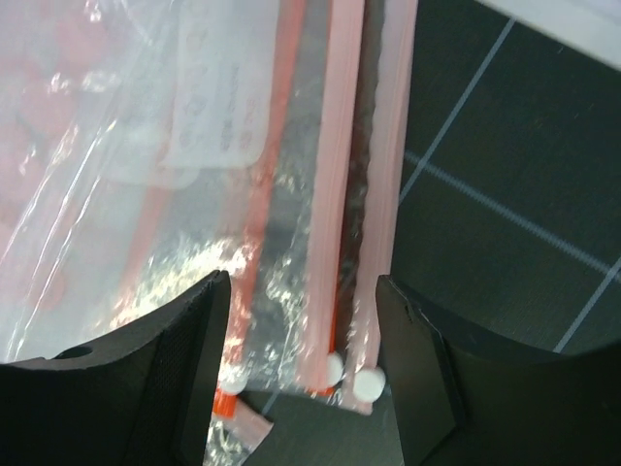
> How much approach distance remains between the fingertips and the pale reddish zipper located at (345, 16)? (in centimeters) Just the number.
12.1
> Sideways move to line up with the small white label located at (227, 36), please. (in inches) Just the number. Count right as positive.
-1.5
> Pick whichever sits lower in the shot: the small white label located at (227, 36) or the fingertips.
the fingertips
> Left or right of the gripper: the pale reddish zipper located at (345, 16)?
right
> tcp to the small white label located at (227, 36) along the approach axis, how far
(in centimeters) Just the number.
12.2
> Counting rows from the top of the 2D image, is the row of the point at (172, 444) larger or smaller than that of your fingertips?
larger
